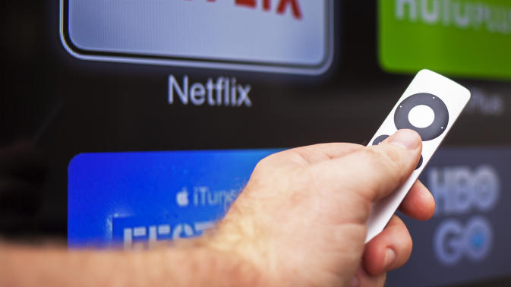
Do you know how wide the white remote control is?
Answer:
roughly 28 mm
